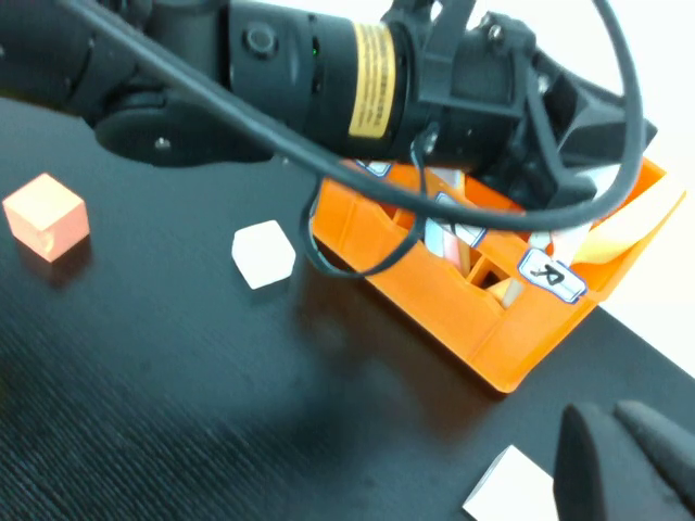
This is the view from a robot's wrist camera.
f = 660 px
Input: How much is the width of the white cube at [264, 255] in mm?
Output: ~42 mm
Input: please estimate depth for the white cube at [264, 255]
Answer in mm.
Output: ~470 mm
